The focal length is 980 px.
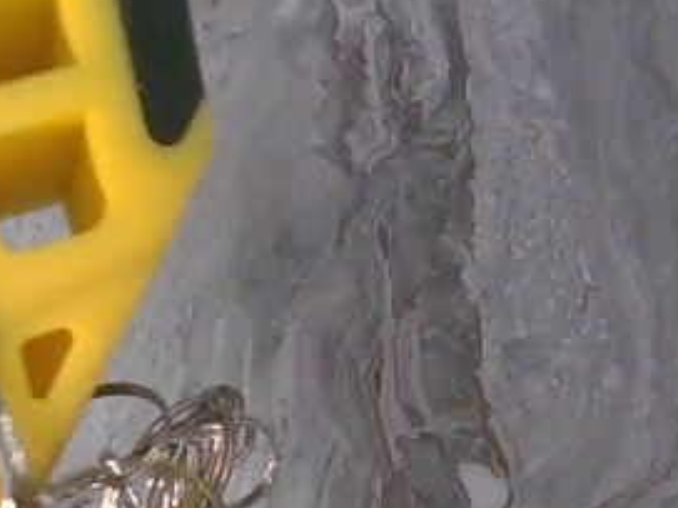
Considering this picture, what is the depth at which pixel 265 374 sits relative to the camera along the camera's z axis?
0.324m

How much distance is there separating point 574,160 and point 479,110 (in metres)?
0.045

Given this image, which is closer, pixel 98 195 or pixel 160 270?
pixel 98 195

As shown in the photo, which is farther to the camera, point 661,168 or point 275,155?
point 661,168

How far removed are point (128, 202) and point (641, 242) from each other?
36.1 cm

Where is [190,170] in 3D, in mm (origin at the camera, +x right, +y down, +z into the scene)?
(-13, -7, 85)

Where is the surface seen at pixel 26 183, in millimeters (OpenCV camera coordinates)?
(-29, -7, 86)

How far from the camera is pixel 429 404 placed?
344mm

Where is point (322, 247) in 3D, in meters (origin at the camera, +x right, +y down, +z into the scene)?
(-0.007, -0.002, 0.353)

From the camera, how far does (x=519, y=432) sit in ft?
1.165

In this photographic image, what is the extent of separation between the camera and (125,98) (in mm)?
81

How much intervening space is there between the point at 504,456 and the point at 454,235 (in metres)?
0.084

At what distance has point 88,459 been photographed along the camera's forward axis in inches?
11.31

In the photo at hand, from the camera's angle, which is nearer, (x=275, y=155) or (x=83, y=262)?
(x=83, y=262)

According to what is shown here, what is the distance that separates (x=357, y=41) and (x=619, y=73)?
127 millimetres

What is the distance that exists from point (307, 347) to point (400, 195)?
3.00 inches

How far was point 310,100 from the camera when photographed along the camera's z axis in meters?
0.378

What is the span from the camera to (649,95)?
1.491 ft

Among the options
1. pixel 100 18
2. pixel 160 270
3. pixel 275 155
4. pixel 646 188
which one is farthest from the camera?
pixel 646 188

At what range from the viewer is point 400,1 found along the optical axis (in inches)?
16.46

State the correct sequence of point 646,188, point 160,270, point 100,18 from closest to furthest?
point 100,18 → point 160,270 → point 646,188

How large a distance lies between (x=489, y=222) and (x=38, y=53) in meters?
0.316

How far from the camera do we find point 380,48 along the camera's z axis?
1.322ft
